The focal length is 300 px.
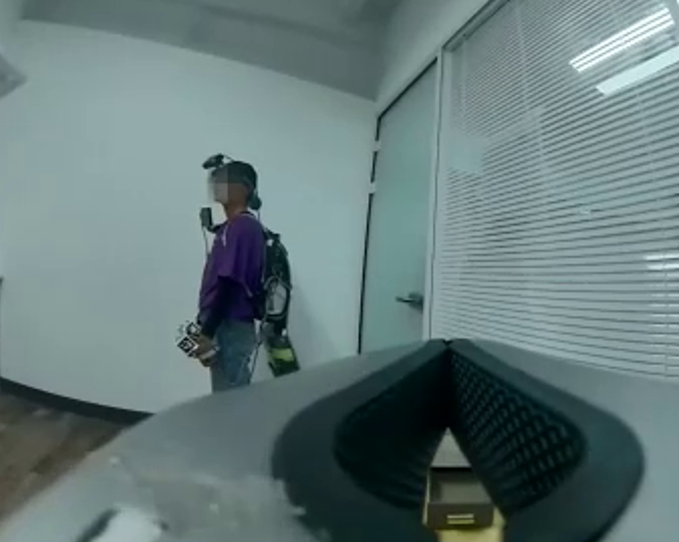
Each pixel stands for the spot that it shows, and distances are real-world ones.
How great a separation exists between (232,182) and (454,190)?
96.6 centimetres

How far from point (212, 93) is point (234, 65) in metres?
0.270

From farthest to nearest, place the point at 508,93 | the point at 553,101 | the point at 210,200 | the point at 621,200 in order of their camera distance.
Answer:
the point at 210,200 → the point at 508,93 → the point at 553,101 → the point at 621,200

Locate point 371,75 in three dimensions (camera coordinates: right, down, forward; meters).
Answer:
(0.186, -1.551, 2.116)

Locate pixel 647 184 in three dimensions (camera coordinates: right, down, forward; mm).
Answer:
(667, -150, 428)

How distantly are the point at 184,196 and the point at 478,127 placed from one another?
5.782ft

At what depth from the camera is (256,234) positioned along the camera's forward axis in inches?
52.39

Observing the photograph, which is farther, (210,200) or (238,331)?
(210,200)

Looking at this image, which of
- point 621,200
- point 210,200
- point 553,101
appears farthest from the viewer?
point 210,200

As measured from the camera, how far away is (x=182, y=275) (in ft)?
6.318

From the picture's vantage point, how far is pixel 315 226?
207.2 centimetres

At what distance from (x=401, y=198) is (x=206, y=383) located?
65.65 inches

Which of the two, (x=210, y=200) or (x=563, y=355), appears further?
(x=210, y=200)

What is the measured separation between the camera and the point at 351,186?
2.094m

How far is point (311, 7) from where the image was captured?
196.6 centimetres

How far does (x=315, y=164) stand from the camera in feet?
6.692

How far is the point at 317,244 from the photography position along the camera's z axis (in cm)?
208.2

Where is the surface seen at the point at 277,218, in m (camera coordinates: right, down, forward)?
(-0.411, -0.327, 2.023)

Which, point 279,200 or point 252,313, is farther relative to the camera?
point 279,200

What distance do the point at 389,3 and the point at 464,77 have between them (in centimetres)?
162.3

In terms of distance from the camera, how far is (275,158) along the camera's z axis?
78.24 inches

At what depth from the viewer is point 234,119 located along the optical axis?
1.913 metres

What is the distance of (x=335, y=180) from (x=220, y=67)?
1.159m
